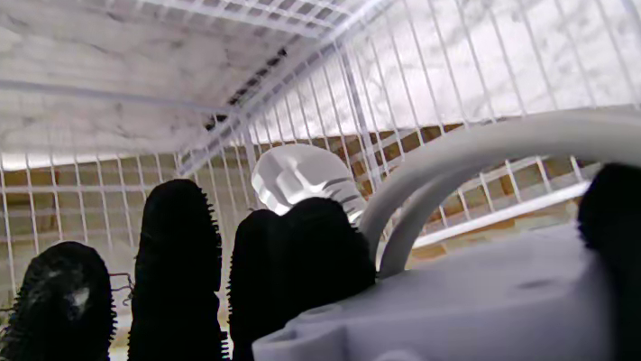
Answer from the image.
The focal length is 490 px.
### Is point (141, 69) out past 20in from the camera? Write 1 for yes and 0 for no.
0

### depth of point (168, 16)
Answer in inches.
about 11.6in

### depth of point (77, 39)
Answer in inches.
about 11.5in

### Less than 40in from the camera: is that where point (312, 96) is? Write 1 for yes and 0 for no.
1

### Please determine how far apart point (477, 57) and point (312, 96) are. Answer in inches.
about 5.9in

